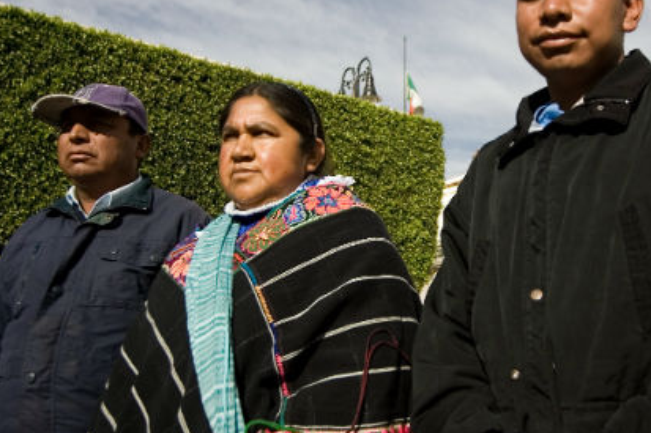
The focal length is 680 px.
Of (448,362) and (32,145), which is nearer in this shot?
(448,362)

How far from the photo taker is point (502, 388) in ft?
4.58

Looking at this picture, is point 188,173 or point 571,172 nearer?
point 571,172

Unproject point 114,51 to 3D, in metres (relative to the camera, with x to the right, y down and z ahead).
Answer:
(-3.33, -2.62, 11.11)

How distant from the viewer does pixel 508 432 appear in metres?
1.33

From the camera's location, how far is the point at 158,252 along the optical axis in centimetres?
254

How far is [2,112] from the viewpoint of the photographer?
10053 millimetres

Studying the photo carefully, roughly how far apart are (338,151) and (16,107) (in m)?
5.53

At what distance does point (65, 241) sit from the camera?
2.63 m

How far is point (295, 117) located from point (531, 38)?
3.24 ft

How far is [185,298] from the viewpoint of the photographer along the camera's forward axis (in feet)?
6.95

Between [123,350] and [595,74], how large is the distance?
164 centimetres

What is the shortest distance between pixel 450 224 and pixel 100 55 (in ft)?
33.8

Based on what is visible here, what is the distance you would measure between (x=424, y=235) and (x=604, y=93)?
40.2 feet

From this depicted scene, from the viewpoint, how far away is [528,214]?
57.1 inches

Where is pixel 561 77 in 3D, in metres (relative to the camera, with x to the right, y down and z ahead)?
(0.54, -0.32, 1.52)

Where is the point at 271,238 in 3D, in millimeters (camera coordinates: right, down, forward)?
(-167, 71, 2156)

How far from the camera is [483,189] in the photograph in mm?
1684

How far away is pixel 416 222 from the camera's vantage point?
13532 millimetres

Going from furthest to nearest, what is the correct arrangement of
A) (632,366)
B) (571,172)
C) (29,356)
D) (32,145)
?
(32,145) > (29,356) > (571,172) > (632,366)

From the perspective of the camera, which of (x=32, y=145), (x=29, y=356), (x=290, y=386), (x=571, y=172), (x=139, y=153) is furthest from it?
(x=32, y=145)

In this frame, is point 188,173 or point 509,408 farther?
point 188,173

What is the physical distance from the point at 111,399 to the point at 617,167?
1658mm
